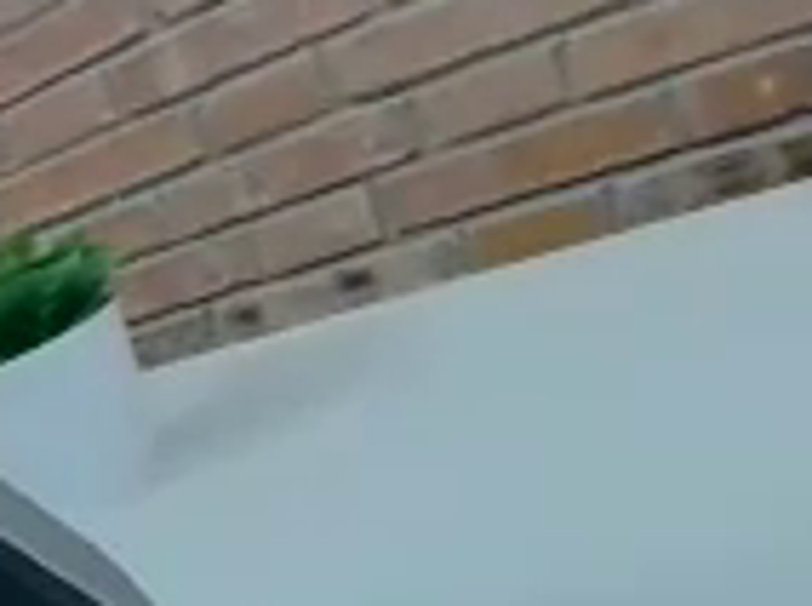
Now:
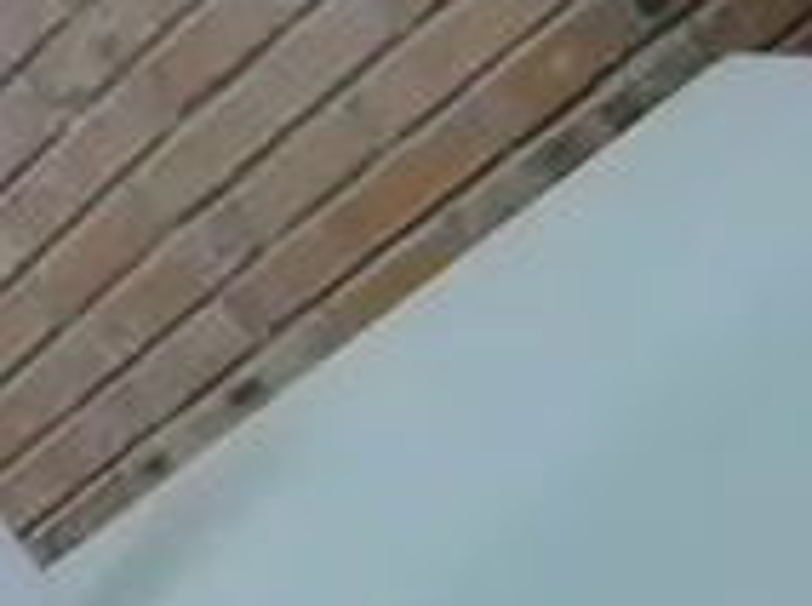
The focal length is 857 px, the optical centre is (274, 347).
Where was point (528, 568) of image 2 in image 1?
[612, 544]
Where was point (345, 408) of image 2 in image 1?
[462, 335]
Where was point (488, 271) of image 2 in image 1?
[634, 260]
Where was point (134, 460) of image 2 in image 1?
[229, 304]
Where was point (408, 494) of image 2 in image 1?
[511, 438]
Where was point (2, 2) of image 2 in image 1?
out of view
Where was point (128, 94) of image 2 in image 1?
out of view
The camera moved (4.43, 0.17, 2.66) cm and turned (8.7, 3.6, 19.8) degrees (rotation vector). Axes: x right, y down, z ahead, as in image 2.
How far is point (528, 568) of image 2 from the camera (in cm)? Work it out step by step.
Match in image 1: (612, 544)
Lens distortion: too large to triangulate
Depth by eye ≈ 24.7 cm
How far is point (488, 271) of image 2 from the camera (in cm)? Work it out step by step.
Match in image 1: (634, 260)
Lens distortion: too large to triangulate
Depth by eye ≈ 49.2 cm
